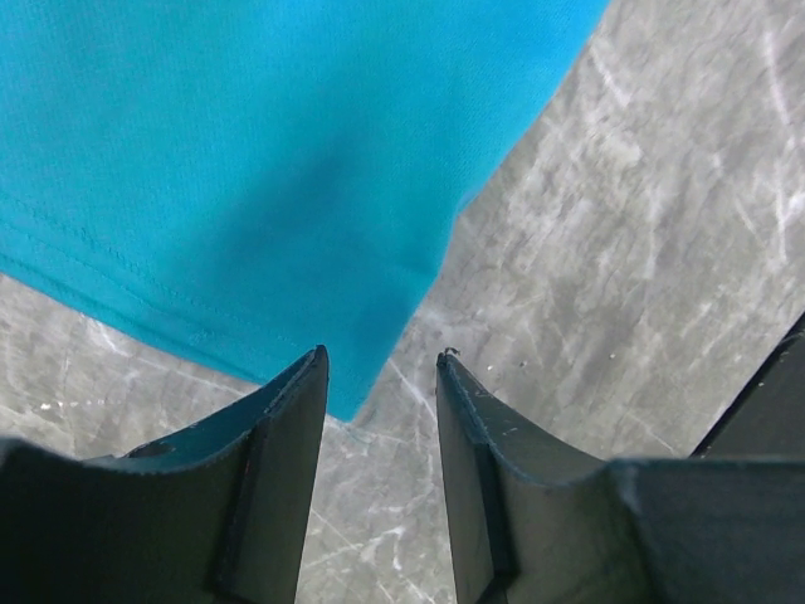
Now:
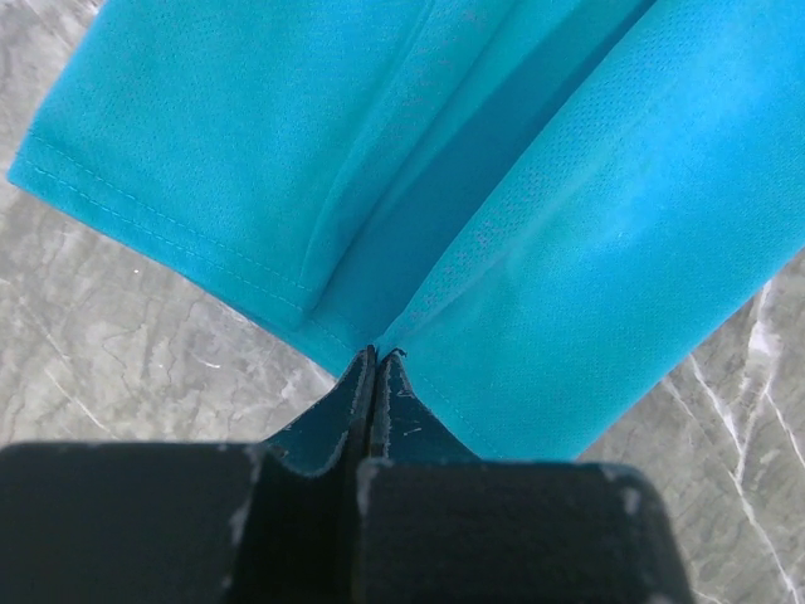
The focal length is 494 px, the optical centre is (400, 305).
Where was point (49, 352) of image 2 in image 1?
out of view
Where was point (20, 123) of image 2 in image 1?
out of view
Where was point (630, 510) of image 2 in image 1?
on the gripper
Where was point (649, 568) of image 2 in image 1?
on the gripper
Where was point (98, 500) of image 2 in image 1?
on the gripper
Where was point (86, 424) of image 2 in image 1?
out of view
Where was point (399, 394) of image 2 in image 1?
on the gripper
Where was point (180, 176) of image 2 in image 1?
out of view
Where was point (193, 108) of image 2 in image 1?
out of view
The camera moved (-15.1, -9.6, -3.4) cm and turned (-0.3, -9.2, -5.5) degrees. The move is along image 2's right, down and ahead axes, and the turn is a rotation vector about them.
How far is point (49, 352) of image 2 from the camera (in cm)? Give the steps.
Match in image 1: out of view, so can't triangulate
Depth by eye ≈ 18.0 cm
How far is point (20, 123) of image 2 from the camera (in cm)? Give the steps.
Match in image 1: out of view, so can't triangulate
Depth by eye ≈ 15.8 cm
